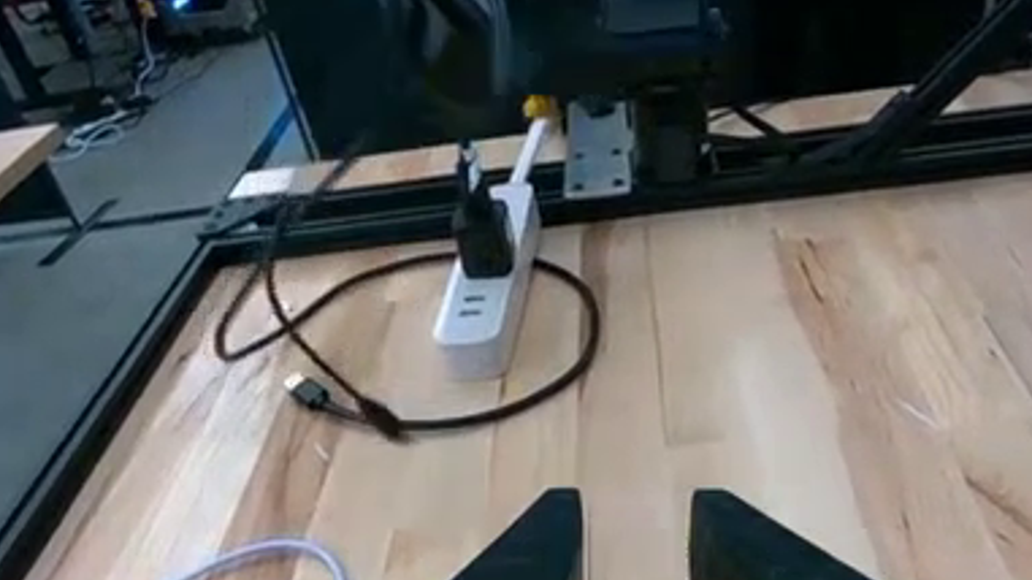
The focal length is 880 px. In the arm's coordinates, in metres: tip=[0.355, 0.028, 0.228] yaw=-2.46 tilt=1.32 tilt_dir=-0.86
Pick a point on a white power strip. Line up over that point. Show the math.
White power strip: at (480, 313)
Spot straight below the gripper: below the image
Offset right in the image ≈ -0.085 m
Offset up in the image ≈ 0.381 m
Image right, in the arm's axes = (cos(yaw), sin(yaw)) = (cos(-2.46), sin(-2.46)) = (-0.777, -0.630)
Image up, in the arm's axes = (-sin(yaw), cos(yaw)) = (0.630, -0.777)
Move = offset right × image right + offset up × image up = -0.085 × (-0.777, -0.630) + 0.381 × (0.630, -0.777) = (0.306, -0.242) m
Goal = tip + move = (0.355, 0.028) + (0.306, -0.242) = (0.661, -0.214) m
Distance to move = √(0.306² + (-0.242)²) = 0.390 m
Lined up before moving (within 0.02 m)? 0.390 ≥ 0.02, so no
